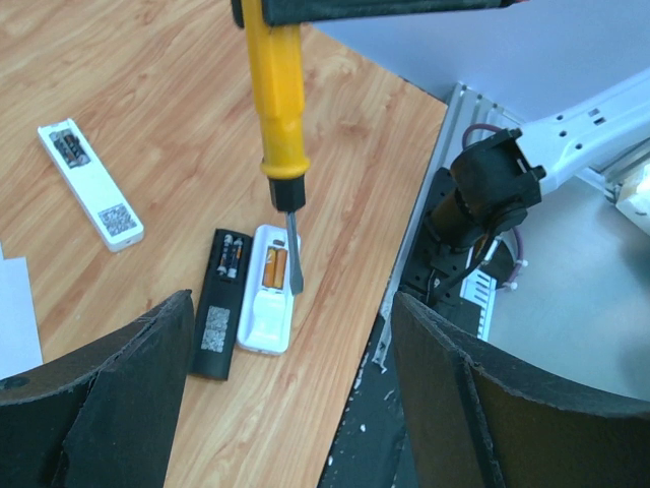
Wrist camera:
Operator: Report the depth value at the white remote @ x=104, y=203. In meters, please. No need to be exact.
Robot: 0.41
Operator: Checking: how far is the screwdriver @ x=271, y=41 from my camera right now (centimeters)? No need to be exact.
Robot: 13
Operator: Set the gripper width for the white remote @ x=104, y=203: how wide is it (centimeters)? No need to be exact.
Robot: 4
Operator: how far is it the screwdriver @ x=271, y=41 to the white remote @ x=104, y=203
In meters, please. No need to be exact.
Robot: 0.33
